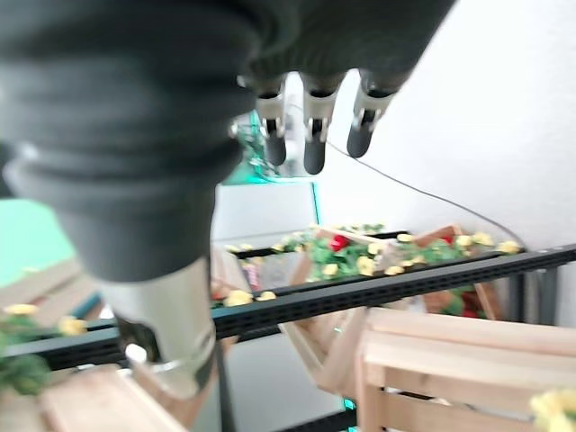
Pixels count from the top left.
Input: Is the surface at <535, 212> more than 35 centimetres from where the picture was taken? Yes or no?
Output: yes
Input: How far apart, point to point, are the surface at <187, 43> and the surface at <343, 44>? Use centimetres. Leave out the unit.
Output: 4.6
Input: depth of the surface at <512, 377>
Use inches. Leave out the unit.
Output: 12.4
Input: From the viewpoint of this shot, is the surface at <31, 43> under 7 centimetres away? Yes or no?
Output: yes
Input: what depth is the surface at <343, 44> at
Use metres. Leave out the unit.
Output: 0.076
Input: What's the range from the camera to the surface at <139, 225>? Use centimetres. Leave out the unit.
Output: 6.5
